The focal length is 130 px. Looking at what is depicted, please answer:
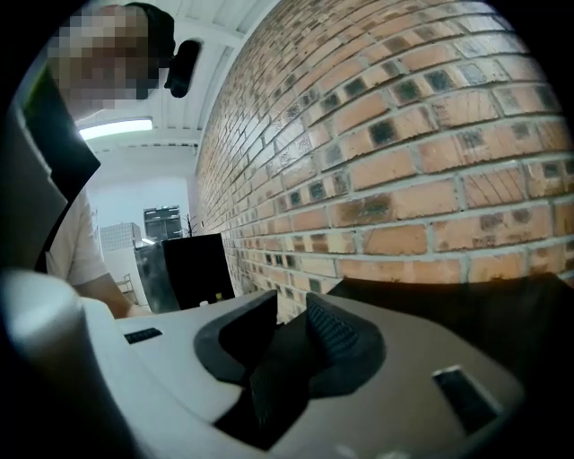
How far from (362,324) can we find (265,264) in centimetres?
51.8

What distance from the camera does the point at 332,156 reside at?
260mm

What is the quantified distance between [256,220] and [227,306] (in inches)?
18.89

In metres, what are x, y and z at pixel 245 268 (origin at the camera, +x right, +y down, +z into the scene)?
(-0.250, 0.253, 0.746)

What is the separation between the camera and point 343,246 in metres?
0.275

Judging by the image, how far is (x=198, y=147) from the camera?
1755 mm

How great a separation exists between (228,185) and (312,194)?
0.643 metres

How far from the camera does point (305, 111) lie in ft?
0.934

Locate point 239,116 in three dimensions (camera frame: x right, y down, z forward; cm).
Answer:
(-24.8, -56.1, 56.0)

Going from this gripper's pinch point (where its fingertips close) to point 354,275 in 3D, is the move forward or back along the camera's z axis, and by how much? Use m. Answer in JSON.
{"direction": "forward", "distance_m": 0.155}

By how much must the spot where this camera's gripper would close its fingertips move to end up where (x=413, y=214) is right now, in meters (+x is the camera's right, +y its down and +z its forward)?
(0.205, -0.070, 0.062)

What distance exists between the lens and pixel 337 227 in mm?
280

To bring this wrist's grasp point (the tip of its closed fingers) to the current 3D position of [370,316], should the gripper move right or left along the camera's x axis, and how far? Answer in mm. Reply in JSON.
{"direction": "right", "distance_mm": 56}

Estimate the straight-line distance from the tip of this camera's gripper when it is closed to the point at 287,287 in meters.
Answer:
0.386

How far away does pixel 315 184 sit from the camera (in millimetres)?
306

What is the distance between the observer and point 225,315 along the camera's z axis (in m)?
0.066

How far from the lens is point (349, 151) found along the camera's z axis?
0.757 ft

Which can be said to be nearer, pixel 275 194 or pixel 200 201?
pixel 275 194

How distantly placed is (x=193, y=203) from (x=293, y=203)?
3.139 metres

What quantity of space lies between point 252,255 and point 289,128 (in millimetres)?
551

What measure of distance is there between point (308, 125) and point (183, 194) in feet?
12.342

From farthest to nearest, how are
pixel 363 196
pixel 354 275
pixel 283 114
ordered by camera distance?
pixel 283 114 > pixel 354 275 > pixel 363 196

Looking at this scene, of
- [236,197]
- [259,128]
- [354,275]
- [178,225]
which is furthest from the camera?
[178,225]

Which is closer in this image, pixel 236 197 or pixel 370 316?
pixel 370 316

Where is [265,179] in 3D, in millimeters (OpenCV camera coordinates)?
(-78, -159, 455)

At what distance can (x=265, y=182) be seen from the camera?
46.0cm
